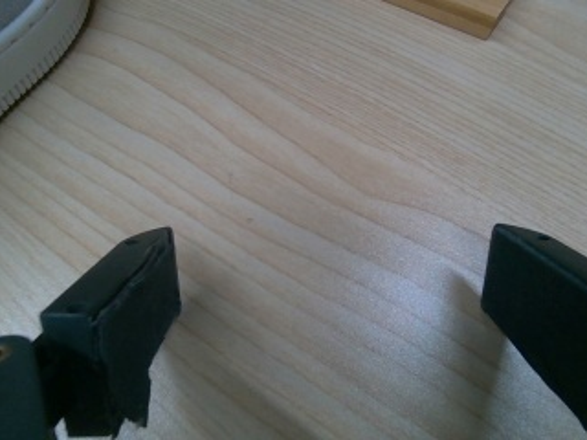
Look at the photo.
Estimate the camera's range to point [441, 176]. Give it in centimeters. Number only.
12.5
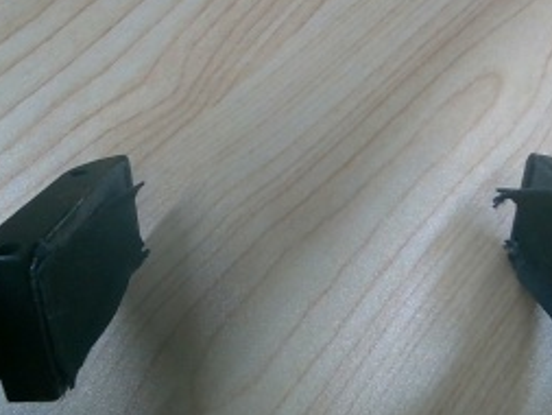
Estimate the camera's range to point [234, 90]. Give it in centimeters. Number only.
12.0
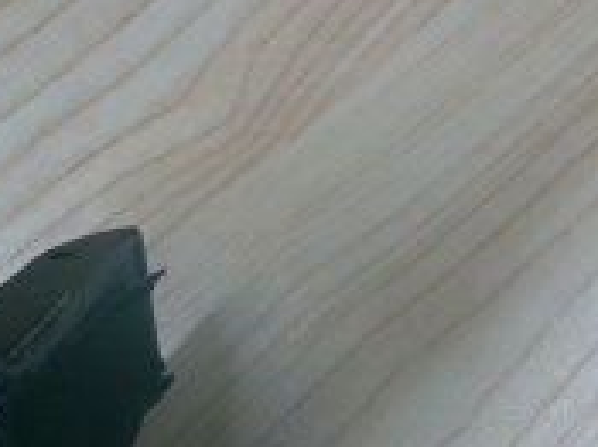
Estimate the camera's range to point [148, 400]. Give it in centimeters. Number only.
9.9
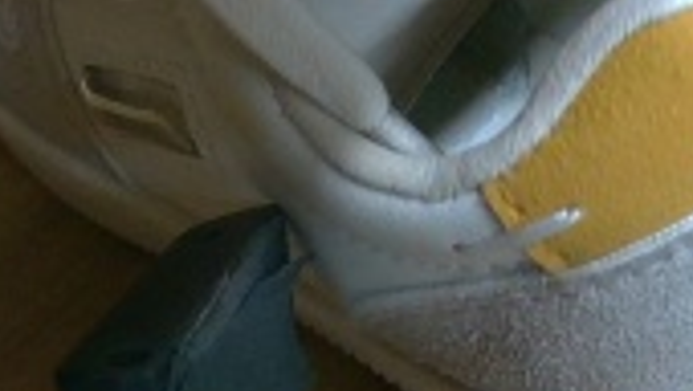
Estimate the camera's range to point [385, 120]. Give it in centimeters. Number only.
8.7
